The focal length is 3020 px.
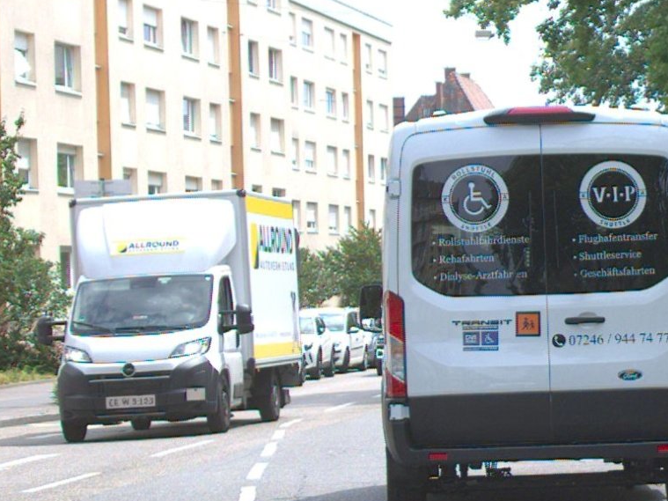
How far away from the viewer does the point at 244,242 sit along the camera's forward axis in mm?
38963

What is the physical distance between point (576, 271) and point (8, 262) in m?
44.6

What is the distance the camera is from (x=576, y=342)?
56.8 feet

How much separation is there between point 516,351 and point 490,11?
41.2 meters

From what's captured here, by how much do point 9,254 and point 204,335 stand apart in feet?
80.0

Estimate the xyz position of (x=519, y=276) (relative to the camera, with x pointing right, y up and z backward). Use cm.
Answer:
(107, -15, -1741)

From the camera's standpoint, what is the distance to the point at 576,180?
17.5 meters

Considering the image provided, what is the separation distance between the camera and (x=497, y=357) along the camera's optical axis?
17.3 m

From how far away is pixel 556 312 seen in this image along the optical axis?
17243mm

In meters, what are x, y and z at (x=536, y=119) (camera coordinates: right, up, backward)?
(1.17, 0.75, -17.42)

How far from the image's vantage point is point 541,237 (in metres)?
17.5

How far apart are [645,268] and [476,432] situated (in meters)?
1.40

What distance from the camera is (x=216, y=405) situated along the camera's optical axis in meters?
37.4

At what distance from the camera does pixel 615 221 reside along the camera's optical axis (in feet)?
57.1

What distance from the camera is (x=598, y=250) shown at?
17.4m

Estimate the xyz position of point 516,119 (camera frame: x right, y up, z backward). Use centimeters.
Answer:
(105, 75, -1748)
